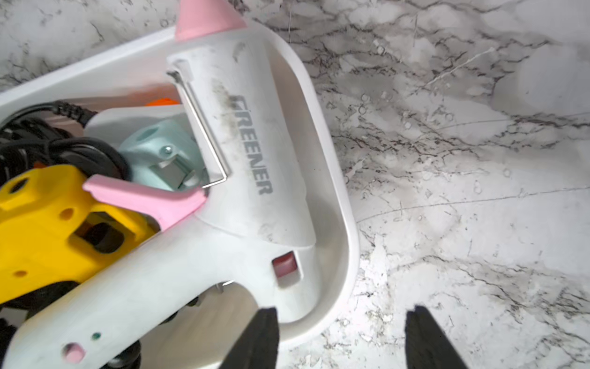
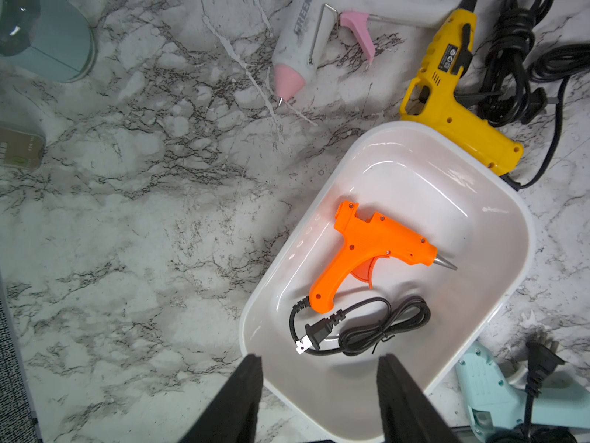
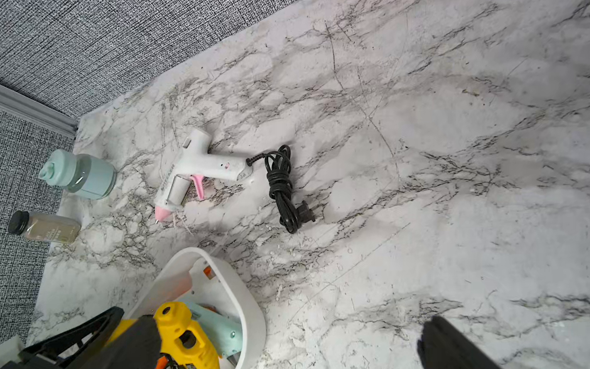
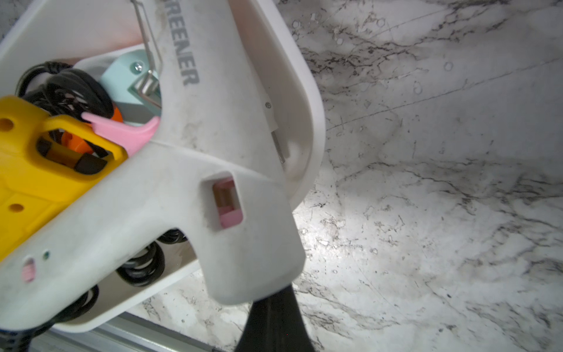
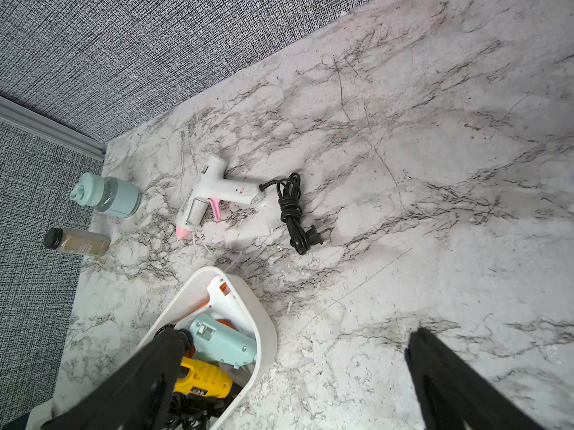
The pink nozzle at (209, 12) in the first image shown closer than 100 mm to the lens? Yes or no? No
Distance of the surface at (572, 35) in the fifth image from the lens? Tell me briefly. 264 mm or so.
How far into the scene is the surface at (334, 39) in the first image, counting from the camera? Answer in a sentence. The surface at (334, 39) in the first image sits about 209 mm away.
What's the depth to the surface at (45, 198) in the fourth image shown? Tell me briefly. It's roughly 92 mm from the lens.
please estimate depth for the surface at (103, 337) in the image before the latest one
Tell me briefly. The depth is 214 mm.
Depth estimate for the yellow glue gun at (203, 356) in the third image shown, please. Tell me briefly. I'd estimate 294 mm.
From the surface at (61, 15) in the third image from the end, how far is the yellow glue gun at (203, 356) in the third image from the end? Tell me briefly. 635 mm or so.
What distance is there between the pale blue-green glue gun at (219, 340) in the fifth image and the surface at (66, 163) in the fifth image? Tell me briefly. Approximately 704 mm.
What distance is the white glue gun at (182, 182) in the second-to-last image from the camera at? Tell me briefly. I'd estimate 70 mm.
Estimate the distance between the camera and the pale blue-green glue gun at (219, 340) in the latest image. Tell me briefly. Close to 318 mm.
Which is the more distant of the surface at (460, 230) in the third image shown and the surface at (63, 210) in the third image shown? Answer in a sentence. The surface at (63, 210) in the third image shown sits farther back.
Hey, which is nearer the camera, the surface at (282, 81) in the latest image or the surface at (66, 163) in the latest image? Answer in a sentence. The surface at (282, 81) in the latest image is the nearer one.
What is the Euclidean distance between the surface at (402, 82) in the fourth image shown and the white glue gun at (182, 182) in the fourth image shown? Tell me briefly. roughly 157 mm
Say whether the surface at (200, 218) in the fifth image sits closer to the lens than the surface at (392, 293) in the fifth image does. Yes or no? No
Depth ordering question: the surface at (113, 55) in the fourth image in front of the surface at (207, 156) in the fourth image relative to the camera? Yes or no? No
